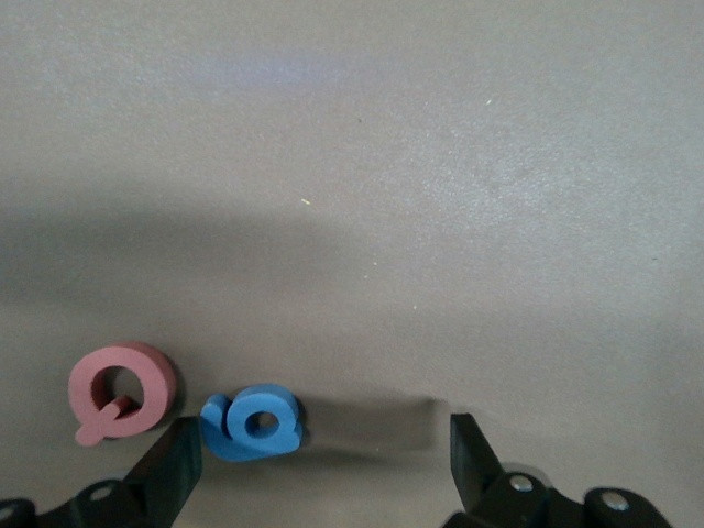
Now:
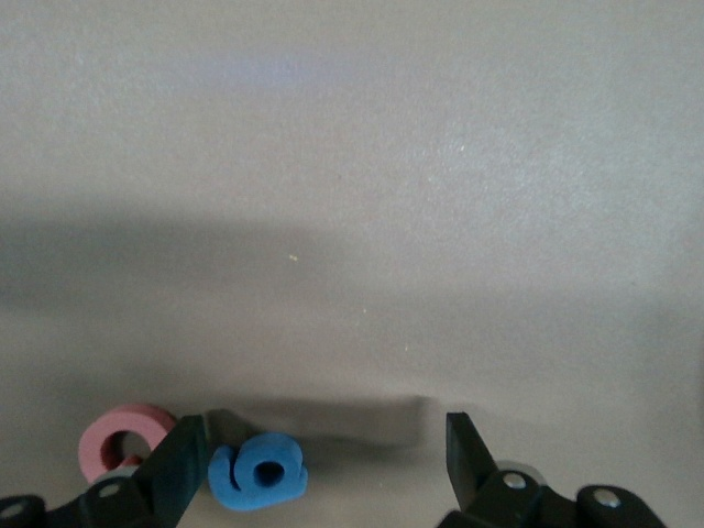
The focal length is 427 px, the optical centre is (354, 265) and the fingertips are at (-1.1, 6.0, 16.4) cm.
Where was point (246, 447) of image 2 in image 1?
[241, 396]
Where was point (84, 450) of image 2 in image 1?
[74, 383]
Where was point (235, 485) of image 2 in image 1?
[227, 434]
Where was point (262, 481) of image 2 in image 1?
[255, 432]
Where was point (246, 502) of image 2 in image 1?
[238, 452]
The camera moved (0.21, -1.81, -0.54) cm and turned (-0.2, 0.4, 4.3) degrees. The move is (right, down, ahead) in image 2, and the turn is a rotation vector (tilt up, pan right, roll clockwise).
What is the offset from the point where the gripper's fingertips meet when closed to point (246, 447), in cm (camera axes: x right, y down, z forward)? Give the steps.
Match in image 1: (241, 396)
Lens distortion: small
With the camera's turn undone = (241, 396) rotated by (0.2, -0.4, -4.3) degrees = (248, 403)
Parallax in y = 403 - 447 = -44 px
Pixels from centre = 403 - 265 = 138 px
Depth = (focal length · move down - pixels from centre · move ahead) / parallax = (427 · (-1.81) - 138 · (-0.54)) / (-44) = (-772.87 - (-74.52)) / (-44) = -698.35 / (-44) = 15.9 cm
Right of the camera = (x - centre x) · depth / focal length = (246 - 354) · 15.9 / 427 = -4.0 cm
Down from the camera = (y - centre y) · depth / focal length = (447 - 265) · 15.9 / 427 = 6.8 cm
From the fingertips = (right, down, depth) - fingertips = (-4.0, 6.8, 15.9) - (-1.1, 6.0, 16.4) = (-2.9, 0.8, -0.5) cm
Would the fingertips close on that exact spot? maybe
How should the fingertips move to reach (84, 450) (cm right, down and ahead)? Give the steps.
Match in image 1: (74, 383)
Lens distortion: small
With the camera's turn undone = (74, 383) rotated by (0.2, -0.4, -4.3) degrees = (80, 403)
Parallax in y = 403 - 450 = -47 px
Pixels from centre = 403 - 265 = 138 px
Depth = (focal length · move down - pixels from centre · move ahead) / parallax = (427 · (-1.81) - 138 · (-0.54)) / (-47) = (-772.87 - (-74.52)) / (-47) = -698.35 / (-47) = 14.9 cm
Right of the camera ≈ -9.6 cm
Down from the camera ≈ 6.5 cm
From the fingertips = (right, down, depth) - fingertips = (-9.6, 6.5, 14.9) - (-1.1, 6.0, 16.4) = (-8.5, 0.5, -1.5) cm
Would the fingertips close on that exact spot? no
